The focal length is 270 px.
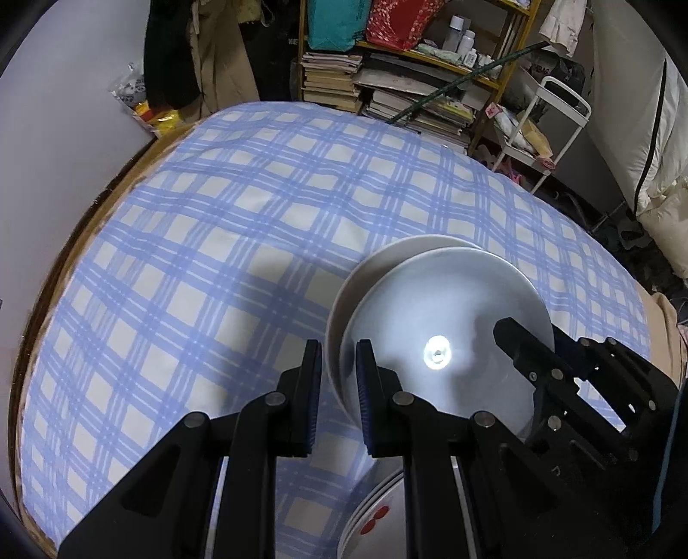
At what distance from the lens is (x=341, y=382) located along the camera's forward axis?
121 millimetres

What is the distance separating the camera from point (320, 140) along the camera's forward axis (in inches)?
11.56

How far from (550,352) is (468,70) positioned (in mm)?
891

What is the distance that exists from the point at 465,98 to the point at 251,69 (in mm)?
753

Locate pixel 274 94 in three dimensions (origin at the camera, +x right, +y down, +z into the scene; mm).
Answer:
(-253, -707, 808)

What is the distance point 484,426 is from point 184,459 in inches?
3.29

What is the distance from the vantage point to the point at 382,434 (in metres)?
0.066

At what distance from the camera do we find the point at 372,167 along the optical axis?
0.912ft

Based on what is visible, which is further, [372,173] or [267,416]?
[372,173]

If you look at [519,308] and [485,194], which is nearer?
[519,308]

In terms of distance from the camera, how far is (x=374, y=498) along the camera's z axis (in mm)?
126

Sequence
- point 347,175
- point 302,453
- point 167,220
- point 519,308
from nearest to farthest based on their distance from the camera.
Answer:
point 302,453, point 519,308, point 167,220, point 347,175

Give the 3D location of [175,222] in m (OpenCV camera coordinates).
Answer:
(-0.161, -0.056, 0.219)

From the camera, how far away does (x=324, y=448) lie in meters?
0.157

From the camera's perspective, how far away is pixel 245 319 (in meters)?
0.187

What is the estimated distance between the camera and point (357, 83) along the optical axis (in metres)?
0.720

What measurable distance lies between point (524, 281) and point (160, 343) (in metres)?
0.254

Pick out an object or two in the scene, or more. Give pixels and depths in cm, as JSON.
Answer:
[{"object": "blue checked cloth", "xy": [215, 241], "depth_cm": 21.1}, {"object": "white bowl", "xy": [447, 310], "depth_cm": 14.5}]
